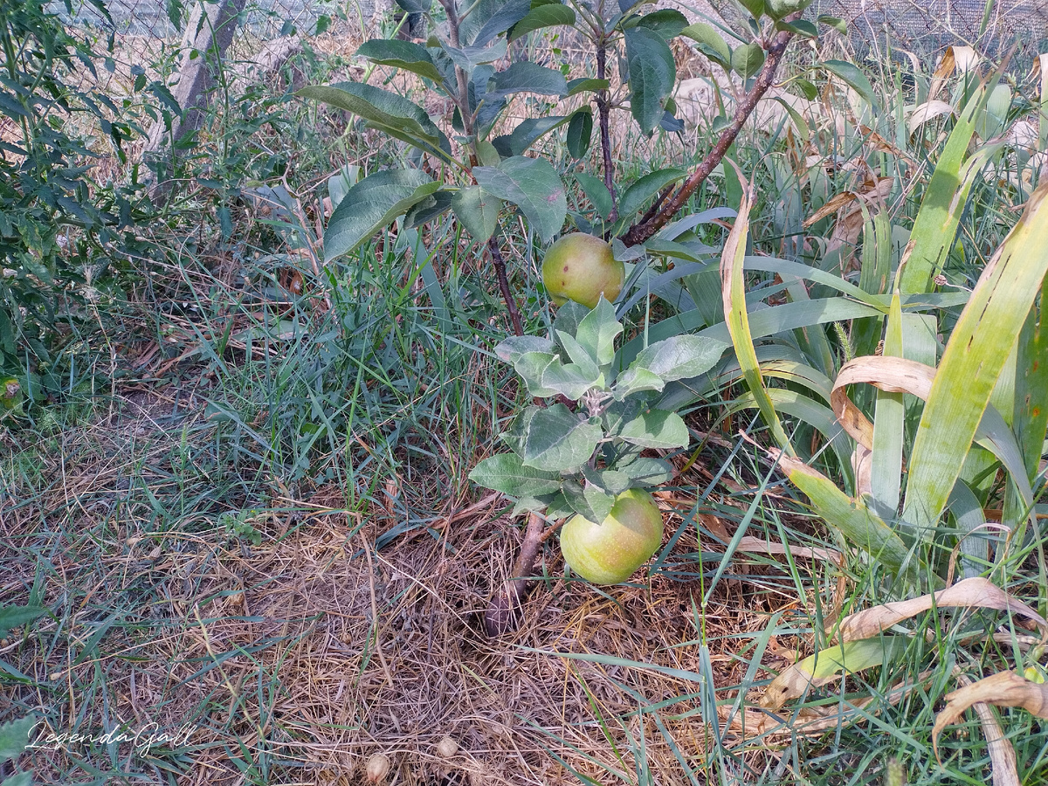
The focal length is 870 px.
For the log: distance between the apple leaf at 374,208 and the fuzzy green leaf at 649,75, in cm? 22.9 cm.
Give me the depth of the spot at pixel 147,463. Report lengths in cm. 89.0 cm.
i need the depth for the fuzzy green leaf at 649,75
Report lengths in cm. 65.4 cm.
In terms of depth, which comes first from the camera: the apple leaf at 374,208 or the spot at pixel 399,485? The apple leaf at 374,208.
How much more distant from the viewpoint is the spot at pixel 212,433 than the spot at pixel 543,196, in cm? 31.5 cm.
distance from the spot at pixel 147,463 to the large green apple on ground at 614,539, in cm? 52.6 cm.
